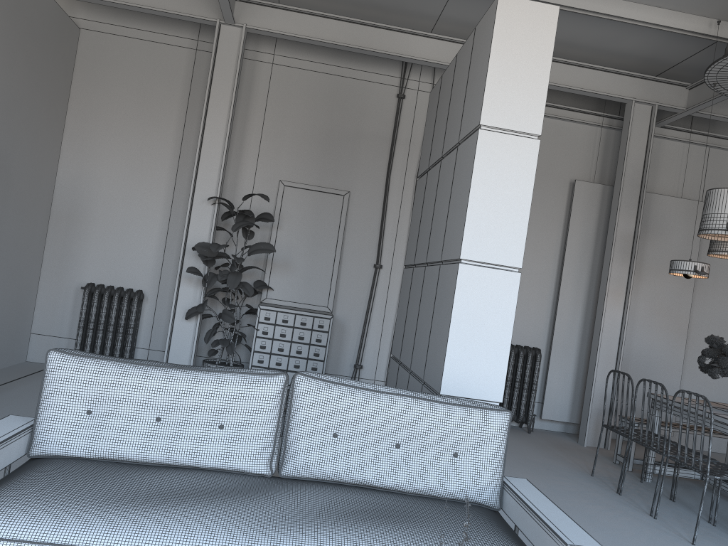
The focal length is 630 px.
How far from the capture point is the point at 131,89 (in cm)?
712

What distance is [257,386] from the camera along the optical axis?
269 centimetres

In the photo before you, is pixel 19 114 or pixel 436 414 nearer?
pixel 436 414

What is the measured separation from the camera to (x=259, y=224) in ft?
23.8

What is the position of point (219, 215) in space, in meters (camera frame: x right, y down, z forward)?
(-1.65, -0.66, 7.21)

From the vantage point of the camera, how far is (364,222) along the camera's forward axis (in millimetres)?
7372

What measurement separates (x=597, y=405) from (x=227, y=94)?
523 cm

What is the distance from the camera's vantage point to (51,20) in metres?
6.33

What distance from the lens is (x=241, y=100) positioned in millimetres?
7240

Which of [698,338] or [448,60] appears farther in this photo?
[698,338]

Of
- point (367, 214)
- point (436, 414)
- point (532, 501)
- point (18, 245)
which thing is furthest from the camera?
point (367, 214)

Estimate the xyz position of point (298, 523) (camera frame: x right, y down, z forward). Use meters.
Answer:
(-0.23, 0.88, 2.22)

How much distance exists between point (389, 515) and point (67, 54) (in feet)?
21.1

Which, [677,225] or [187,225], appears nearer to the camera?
[187,225]

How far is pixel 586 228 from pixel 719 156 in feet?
6.67

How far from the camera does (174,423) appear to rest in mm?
2627

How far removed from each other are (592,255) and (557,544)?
5731mm

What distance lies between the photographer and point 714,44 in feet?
20.9

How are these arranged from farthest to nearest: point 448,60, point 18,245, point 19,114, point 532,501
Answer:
point 448,60 > point 18,245 > point 19,114 > point 532,501

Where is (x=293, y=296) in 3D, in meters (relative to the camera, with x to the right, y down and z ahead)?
(-0.79, 0.26, 7.15)

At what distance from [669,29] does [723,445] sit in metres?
5.05

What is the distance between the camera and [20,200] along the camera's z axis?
626 centimetres

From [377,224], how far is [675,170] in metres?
3.75
